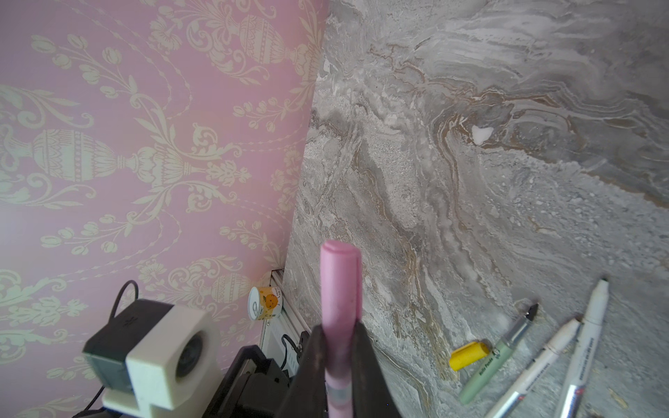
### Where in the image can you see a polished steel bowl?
not visible

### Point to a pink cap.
column 340, row 286

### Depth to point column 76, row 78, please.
37.3 cm

